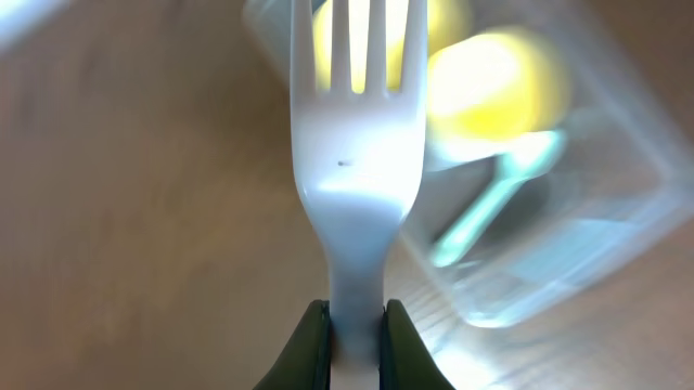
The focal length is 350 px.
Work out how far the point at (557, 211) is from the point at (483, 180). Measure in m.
0.079

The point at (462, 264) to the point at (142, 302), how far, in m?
0.328

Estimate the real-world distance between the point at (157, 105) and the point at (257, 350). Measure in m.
0.283

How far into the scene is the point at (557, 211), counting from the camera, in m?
0.347

